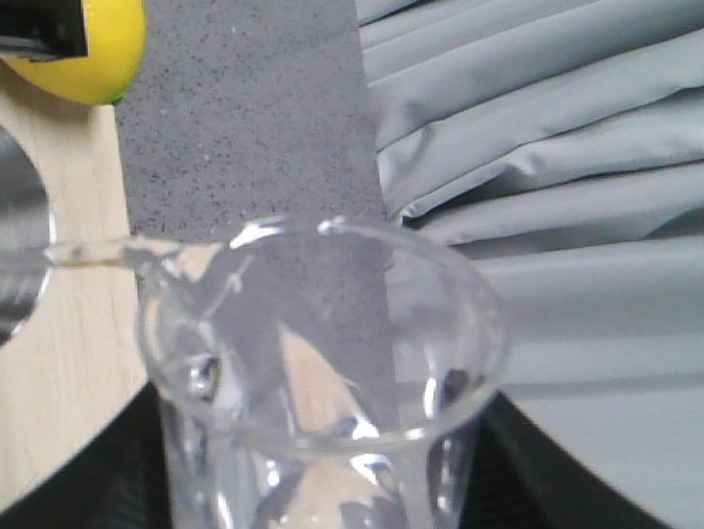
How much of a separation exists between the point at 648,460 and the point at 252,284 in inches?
19.58

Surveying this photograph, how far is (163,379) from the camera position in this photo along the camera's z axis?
11.2cm

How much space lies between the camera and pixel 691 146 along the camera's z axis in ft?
1.65

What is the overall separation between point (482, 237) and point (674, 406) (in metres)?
0.20

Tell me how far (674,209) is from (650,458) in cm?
20.2

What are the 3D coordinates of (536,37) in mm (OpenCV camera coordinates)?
(147, -181, 556)

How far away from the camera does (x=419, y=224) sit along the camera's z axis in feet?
2.06

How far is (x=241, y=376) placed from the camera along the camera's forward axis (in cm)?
15.5

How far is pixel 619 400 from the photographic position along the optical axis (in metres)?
0.60

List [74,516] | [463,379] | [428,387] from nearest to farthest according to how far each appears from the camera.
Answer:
[74,516], [463,379], [428,387]

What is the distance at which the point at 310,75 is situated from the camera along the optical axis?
557mm

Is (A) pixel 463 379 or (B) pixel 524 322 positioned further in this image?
(B) pixel 524 322

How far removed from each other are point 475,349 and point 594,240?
275mm

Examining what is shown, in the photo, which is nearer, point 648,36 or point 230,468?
point 230,468

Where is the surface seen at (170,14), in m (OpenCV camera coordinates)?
(-0.111, -0.153, 0.417)

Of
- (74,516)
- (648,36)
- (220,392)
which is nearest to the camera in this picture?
(74,516)

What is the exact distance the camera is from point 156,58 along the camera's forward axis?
401mm

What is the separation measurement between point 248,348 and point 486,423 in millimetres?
76

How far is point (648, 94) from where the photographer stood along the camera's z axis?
50.9 centimetres

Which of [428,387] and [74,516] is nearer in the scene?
[74,516]

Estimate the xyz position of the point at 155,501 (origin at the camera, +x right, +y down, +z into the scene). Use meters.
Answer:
(-0.026, 0.032, 0.094)

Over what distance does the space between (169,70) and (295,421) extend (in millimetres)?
314

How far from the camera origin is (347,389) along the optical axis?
0.16 m
